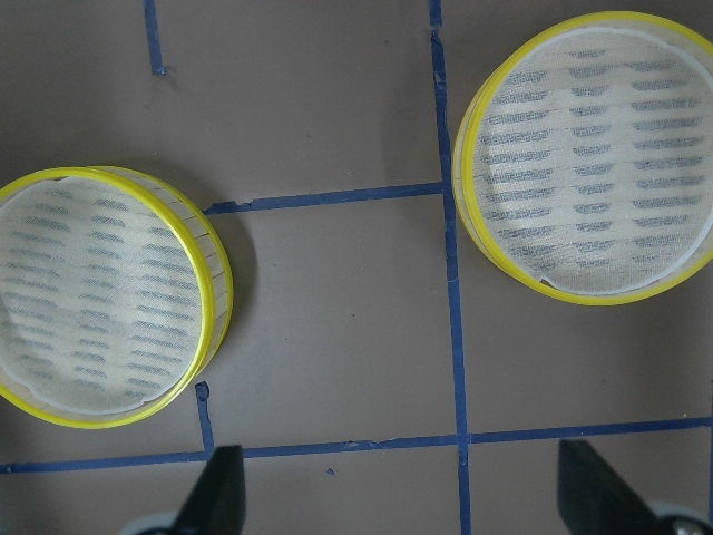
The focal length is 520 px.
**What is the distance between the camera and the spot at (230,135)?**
~45.5 cm

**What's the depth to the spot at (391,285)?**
~47.1 cm

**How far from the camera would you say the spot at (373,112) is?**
~44.7 cm

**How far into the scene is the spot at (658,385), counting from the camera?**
~47.4 cm

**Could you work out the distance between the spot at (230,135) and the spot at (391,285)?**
~19.5 cm

